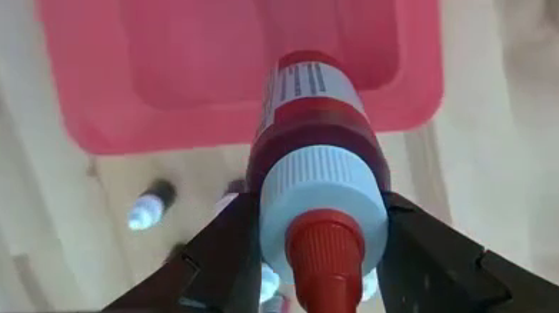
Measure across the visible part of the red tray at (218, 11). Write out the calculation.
Physical size ≈ 18.4 cm
Edge pixels: (42, 20), (437, 2)
Apparent size = √((437 - 42)² + (20 - 2)²) = 395 px
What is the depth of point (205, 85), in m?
0.288
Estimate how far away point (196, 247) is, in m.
0.076
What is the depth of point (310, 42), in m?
0.275
